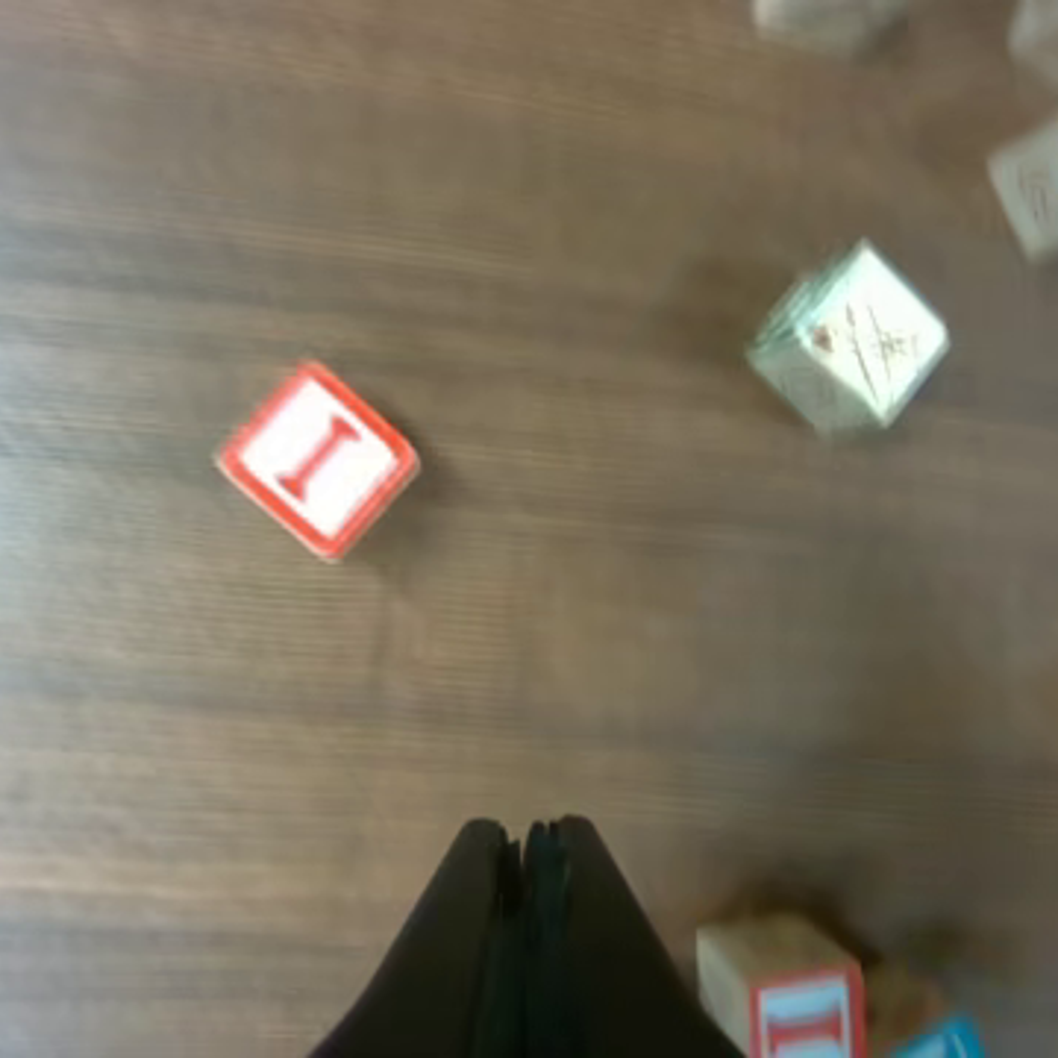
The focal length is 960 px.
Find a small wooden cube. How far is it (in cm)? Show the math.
Pixel: (856, 339)
Edges: (794, 404), (910, 288)
Span in the image = √((910 − 794)² + (404 − 288)²) = 164 px
True span ≈ 3.9 cm
Distance = focal length × true span ÷ span in the image = 960 × 3.9 ÷ 164 = 22.8 cm
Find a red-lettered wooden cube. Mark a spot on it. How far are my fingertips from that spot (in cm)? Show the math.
Where the fingertips would meet: pixel (524, 869), depth ≈ 9.5 cm
Red-lettered wooden cube: pixel (318, 459), depth ≈ 20.1 cm
Ahead = object depth − fingertip depth = 20.1 − 9.5 = 10.6 cm
Right of the fingertips ≈ -4.4 cm
Down from the fingertips ≈ -4.9 cm
Straight-line distance = √(ahead² + right² + down²) = √(10.6² + (-4.4)² + (-4.9)²) = 12.5 cm
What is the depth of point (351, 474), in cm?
20.3
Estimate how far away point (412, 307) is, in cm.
23.2
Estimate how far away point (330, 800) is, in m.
0.23
